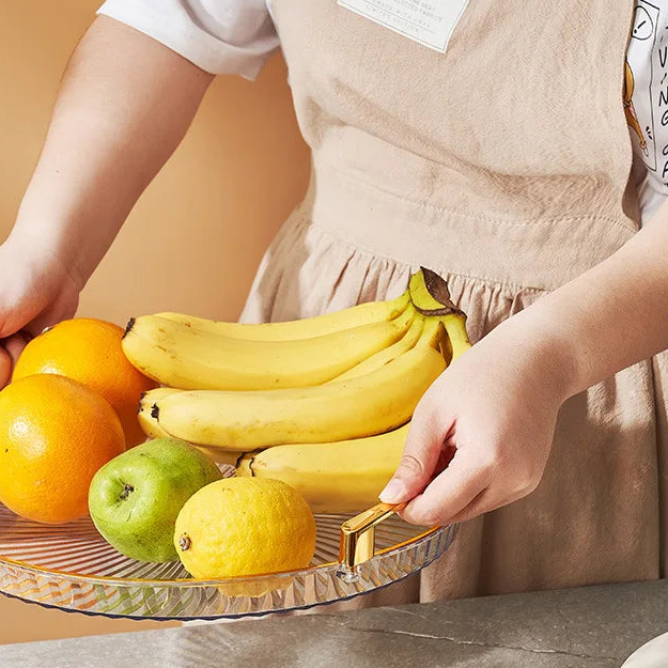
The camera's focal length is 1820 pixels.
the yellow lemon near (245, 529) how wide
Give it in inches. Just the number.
1.9
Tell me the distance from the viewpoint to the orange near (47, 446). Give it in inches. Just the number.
38.6
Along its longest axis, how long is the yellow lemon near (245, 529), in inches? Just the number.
2.8
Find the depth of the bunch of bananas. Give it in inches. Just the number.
41.8
